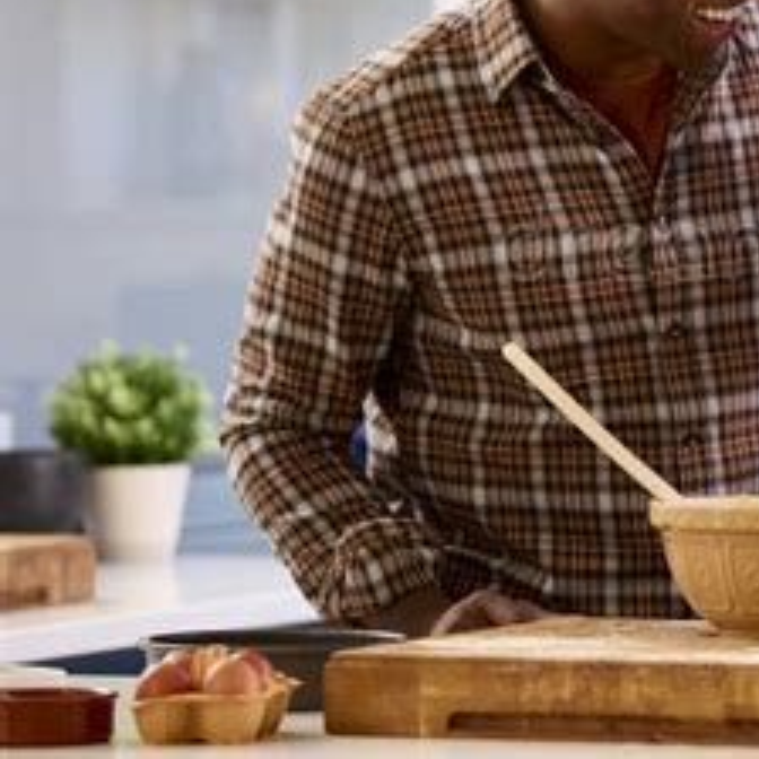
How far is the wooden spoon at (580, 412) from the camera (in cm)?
414.9
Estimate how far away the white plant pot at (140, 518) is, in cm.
634.6
